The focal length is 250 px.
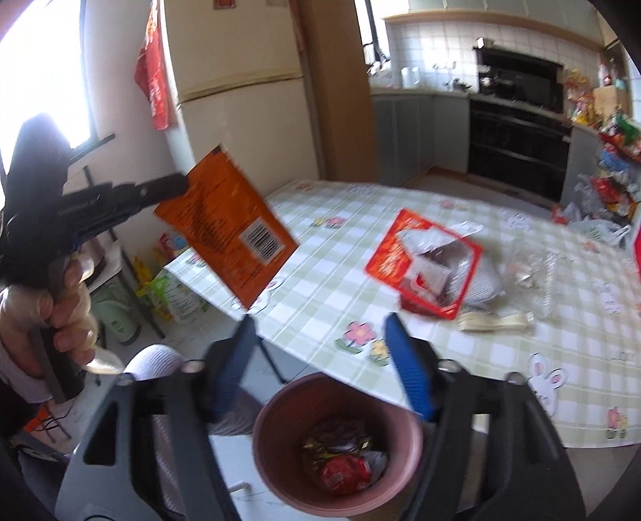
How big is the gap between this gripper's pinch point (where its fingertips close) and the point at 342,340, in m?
0.208

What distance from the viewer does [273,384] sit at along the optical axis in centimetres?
76.6

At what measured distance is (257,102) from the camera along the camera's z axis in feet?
2.224

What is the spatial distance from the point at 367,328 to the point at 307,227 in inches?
12.31

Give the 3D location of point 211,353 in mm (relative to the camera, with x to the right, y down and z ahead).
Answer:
(-41, 36, 81)

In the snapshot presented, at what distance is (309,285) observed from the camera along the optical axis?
419 mm

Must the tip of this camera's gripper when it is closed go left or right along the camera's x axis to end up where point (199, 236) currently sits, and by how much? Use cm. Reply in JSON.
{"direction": "left", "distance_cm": 9.7}

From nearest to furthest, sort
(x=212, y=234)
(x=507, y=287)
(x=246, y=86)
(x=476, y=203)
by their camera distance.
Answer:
(x=212, y=234), (x=507, y=287), (x=476, y=203), (x=246, y=86)

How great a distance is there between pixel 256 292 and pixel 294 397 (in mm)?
288

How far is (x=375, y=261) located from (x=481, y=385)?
0.273m

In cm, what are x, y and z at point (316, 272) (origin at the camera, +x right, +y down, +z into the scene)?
(-0.8, 2.8, 44.5)

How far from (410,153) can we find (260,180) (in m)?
1.250

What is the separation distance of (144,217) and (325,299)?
119.0 cm

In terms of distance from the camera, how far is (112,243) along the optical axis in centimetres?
91.8

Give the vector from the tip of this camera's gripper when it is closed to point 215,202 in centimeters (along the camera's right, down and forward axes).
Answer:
(-8.7, -8.1, 5.6)

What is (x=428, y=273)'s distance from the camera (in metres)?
0.318

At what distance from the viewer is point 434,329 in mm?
307

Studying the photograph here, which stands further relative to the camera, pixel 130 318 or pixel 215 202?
pixel 130 318

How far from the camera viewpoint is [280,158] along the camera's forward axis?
0.830 metres

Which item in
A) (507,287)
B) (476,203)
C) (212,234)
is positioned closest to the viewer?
(212,234)

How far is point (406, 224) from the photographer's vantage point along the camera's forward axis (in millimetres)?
349

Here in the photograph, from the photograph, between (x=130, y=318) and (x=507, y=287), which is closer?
(x=507, y=287)

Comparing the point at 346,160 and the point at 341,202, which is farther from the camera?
the point at 346,160

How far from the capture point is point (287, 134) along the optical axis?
2.660 ft

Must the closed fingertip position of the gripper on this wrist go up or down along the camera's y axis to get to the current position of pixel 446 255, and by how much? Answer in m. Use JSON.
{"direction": "up", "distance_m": 0.039}

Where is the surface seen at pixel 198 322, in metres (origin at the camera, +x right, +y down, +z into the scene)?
(-0.575, 0.307, 1.030)

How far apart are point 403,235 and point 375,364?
18.4cm
